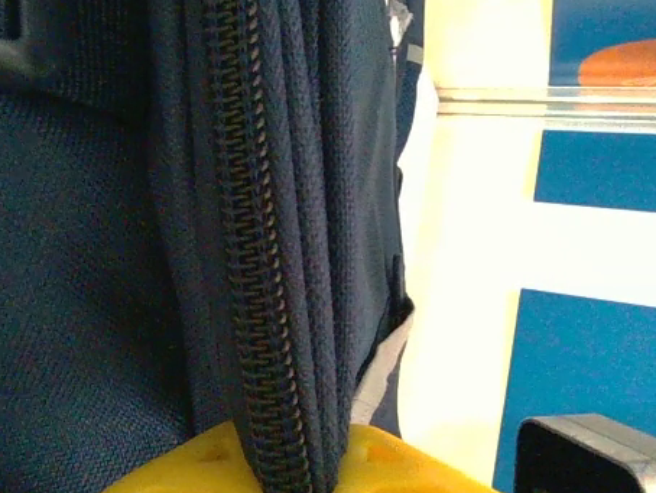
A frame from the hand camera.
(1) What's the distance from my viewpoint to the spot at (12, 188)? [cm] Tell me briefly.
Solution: Roughly 8.3 cm from the viewpoint.
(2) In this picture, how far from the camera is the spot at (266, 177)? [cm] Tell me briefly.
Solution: Estimated at 6.6 cm.
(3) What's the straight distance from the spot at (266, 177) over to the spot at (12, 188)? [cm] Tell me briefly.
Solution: 4.5 cm or so.
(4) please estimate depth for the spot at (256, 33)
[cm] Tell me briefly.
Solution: 6.3 cm from the camera.
